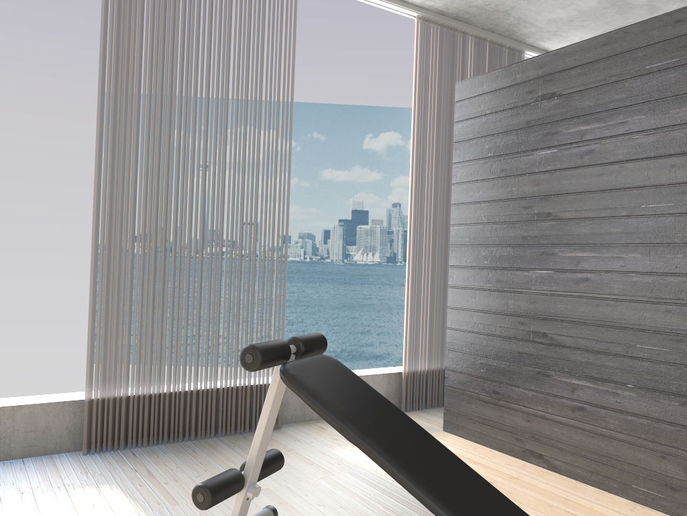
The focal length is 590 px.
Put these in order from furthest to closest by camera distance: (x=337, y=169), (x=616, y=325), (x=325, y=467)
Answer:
(x=337, y=169)
(x=325, y=467)
(x=616, y=325)

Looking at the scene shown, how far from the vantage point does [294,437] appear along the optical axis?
3408mm

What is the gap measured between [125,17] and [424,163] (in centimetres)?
210

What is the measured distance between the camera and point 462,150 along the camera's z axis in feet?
11.8

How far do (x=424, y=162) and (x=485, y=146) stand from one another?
0.77 meters

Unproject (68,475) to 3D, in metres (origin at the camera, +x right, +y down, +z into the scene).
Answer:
(-1.24, 0.98, 2.69)

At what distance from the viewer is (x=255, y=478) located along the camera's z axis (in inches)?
80.3

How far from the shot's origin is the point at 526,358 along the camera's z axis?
10.3 ft

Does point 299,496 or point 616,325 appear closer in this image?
point 299,496

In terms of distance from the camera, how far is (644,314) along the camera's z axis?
8.59 feet

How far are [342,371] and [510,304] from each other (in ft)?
5.09

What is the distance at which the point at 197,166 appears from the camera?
326 centimetres

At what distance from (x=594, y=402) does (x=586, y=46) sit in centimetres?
172

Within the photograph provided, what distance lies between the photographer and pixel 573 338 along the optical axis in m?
2.91

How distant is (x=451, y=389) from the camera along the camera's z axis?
142 inches

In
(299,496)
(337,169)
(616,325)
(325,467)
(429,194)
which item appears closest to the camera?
(299,496)

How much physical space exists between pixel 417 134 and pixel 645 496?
256 cm

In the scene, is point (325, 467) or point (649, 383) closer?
point (649, 383)

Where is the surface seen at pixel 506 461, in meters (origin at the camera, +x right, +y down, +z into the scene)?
(0.85, 1.06, 3.12)

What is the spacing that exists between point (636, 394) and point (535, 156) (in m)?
1.28

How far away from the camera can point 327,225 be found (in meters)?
32.8

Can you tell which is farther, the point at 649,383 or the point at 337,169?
the point at 337,169

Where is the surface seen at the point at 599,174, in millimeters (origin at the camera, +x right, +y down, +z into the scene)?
(1216, -397, 2826)
